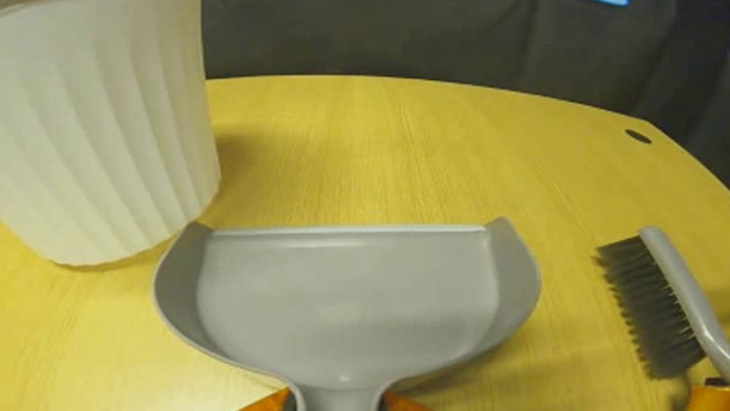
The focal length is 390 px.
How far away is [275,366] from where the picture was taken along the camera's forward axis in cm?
15.2

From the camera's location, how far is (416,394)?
150 mm

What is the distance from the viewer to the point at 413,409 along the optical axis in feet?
0.356

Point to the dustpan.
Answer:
(344, 296)

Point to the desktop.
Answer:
(416, 142)

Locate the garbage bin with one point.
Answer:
(69, 116)

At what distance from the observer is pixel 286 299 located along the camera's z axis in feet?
0.603

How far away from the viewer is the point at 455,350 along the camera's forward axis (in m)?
0.161

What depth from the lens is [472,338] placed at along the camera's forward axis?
0.166 meters
